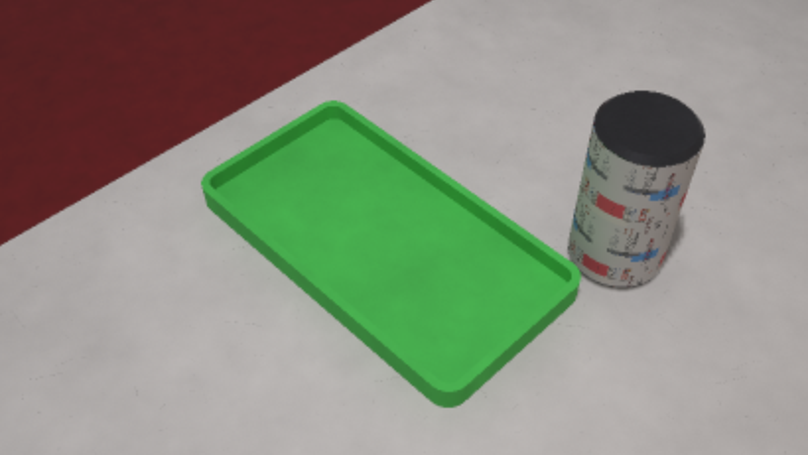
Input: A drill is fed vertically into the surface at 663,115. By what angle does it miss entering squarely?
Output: 0°
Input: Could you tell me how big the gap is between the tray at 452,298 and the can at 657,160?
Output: 1cm
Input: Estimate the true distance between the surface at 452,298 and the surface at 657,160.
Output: 16cm
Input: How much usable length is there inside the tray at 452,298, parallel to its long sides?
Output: 24cm
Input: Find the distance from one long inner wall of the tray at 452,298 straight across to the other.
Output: 12cm
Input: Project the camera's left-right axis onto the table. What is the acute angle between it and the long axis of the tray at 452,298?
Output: 46°
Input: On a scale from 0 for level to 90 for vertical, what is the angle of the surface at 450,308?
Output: 0°
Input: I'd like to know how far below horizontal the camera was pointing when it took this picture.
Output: 48°
